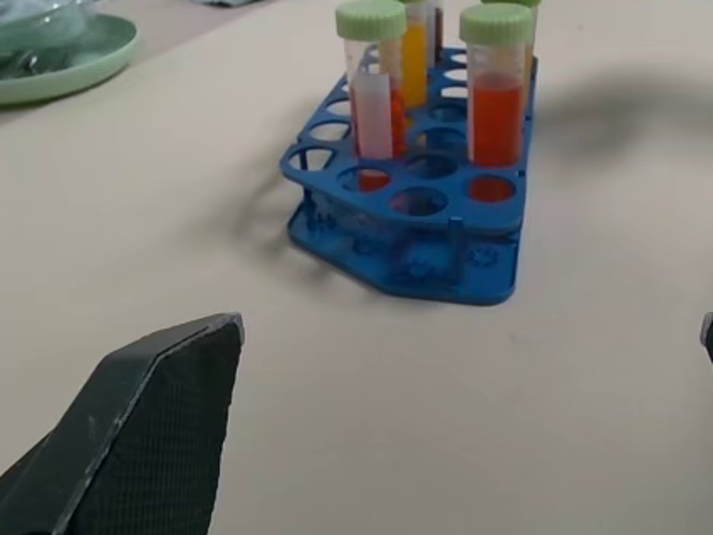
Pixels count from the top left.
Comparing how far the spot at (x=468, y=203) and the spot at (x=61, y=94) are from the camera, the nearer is the spot at (x=468, y=203).
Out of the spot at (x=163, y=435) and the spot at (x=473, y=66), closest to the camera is the spot at (x=163, y=435).
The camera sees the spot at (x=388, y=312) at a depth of 12.3 inches.
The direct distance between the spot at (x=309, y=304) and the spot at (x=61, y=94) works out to 14.1 inches.
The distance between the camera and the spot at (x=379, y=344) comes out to 11.6 inches.
